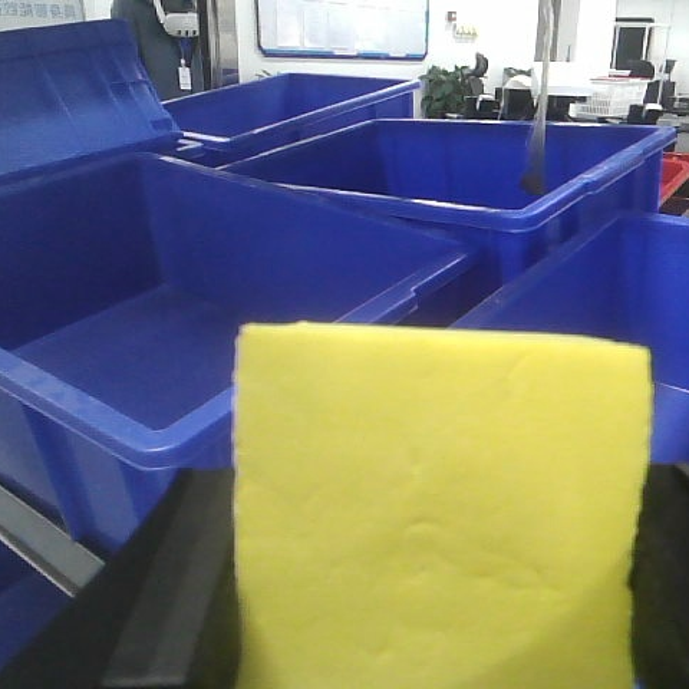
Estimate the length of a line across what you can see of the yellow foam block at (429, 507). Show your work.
Actual size ~ 5.2 cm
Endpoints: (234, 505), (639, 510)
Size in the image = sqrt((639 - 234)**2 + (510 - 505)**2) = 405 px
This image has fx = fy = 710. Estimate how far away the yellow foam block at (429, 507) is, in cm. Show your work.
Depth = focal length * actual size / size in the image = 710 * 5.2 / 405 = 9.1 cm
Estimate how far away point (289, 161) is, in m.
0.948
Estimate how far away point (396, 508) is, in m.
0.090
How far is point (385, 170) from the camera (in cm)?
106.7
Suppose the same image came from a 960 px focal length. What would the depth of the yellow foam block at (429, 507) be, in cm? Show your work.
Depth = focal length * actual size / size in the image = 960 * 5.2 / 405 = 12.3 cm
